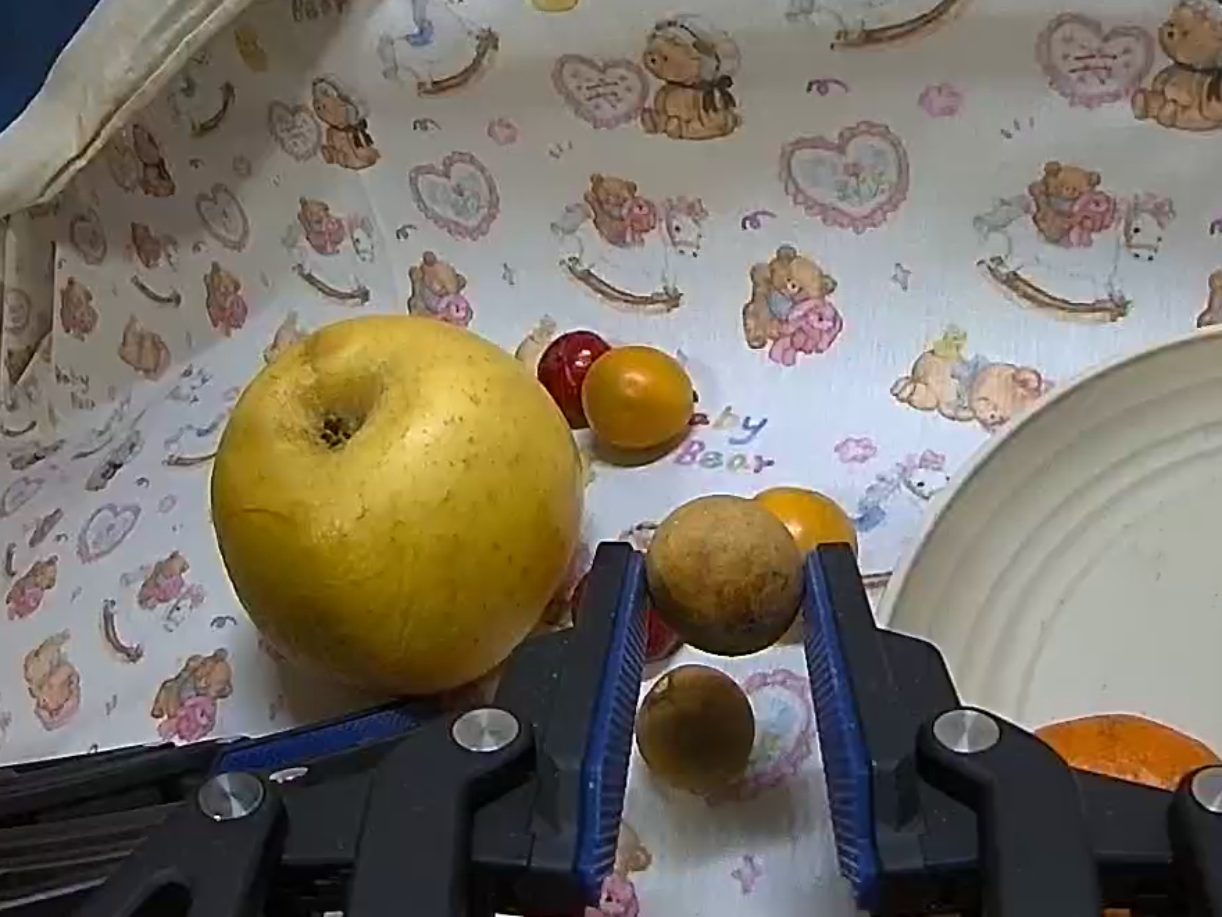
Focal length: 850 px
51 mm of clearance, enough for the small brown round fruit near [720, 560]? Yes
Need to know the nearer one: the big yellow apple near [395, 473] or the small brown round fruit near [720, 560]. The small brown round fruit is nearer.
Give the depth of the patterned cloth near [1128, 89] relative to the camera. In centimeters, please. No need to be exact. I'd estimate 18 cm.
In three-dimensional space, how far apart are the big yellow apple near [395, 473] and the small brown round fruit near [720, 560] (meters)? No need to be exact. Roughly 0.07 m.
